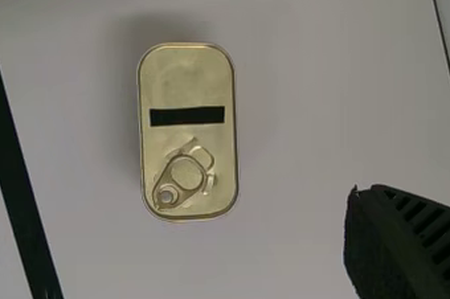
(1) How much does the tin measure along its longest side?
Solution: ~10.1 centimeters
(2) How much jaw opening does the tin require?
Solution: ~5.6 centimeters
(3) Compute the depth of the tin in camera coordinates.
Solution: ~29.8 centimeters
